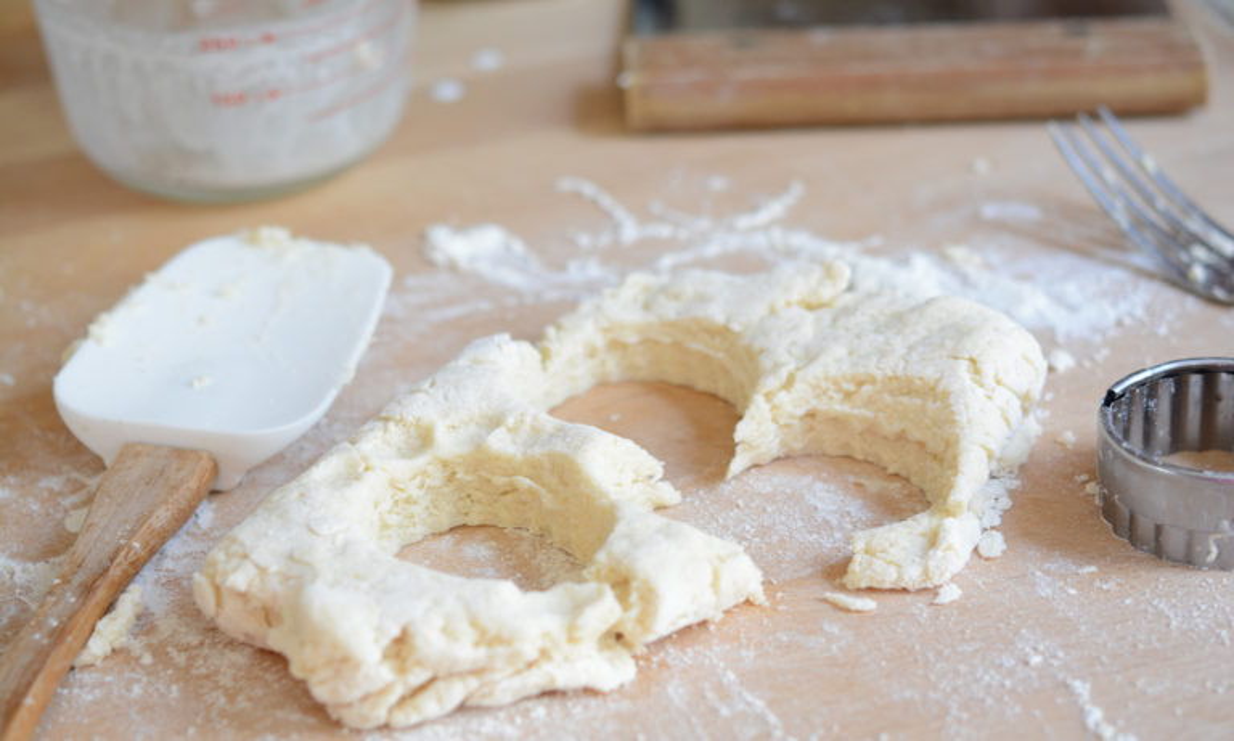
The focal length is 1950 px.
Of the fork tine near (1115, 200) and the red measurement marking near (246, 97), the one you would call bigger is the fork tine.
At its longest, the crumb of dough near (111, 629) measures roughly 0.9 inches.
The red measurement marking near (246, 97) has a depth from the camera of 23.6 inches.
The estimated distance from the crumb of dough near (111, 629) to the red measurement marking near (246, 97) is 7.7 inches.
